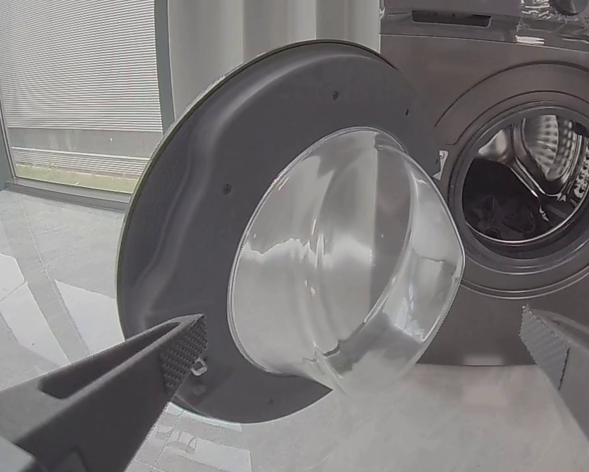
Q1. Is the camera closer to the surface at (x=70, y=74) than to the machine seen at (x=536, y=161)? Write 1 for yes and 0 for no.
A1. 0

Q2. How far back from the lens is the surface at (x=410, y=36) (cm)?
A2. 41.2 cm

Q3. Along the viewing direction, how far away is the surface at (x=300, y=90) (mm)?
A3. 252 mm

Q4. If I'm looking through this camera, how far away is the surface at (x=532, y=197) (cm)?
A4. 72.4 cm

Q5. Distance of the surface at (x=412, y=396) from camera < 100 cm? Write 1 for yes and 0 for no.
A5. 1

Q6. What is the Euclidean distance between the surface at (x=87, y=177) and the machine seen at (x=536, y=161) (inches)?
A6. 79.3 in

